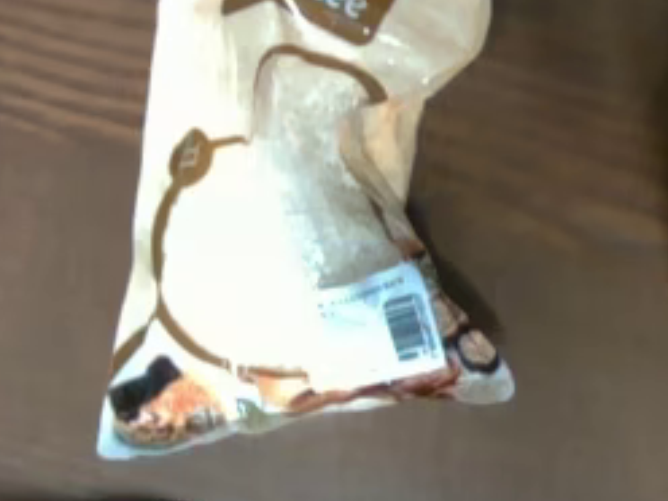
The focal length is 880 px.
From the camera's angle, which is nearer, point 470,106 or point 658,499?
point 658,499

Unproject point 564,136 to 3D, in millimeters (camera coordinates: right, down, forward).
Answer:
(97, -48, 364)

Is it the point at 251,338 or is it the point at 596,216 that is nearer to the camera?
the point at 251,338

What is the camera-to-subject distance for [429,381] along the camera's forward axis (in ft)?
1.040

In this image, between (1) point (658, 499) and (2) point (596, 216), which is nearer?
(1) point (658, 499)

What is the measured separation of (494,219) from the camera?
14.06 inches

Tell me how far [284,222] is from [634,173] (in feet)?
0.481

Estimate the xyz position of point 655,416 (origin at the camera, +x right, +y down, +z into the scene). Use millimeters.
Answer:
(129, 66, 334)

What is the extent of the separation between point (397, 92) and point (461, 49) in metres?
0.029

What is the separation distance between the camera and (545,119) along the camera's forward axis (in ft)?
1.200

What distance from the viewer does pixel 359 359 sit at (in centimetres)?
31.6

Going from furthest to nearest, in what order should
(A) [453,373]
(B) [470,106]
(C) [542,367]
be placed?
(B) [470,106] → (C) [542,367] → (A) [453,373]

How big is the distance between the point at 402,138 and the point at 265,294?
8.6 cm

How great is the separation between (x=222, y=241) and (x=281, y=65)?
0.068 m

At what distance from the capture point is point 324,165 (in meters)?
0.345

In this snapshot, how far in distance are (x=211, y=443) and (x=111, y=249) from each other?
87 millimetres

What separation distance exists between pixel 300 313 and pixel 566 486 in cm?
12.4

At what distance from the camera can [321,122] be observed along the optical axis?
34.3 cm

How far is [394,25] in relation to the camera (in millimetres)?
334

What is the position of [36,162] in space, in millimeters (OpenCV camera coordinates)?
(-117, -34, 375)

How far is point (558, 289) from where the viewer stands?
0.349 meters

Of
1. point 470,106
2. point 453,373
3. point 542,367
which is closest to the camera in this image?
point 453,373

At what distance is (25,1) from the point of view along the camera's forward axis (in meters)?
0.392
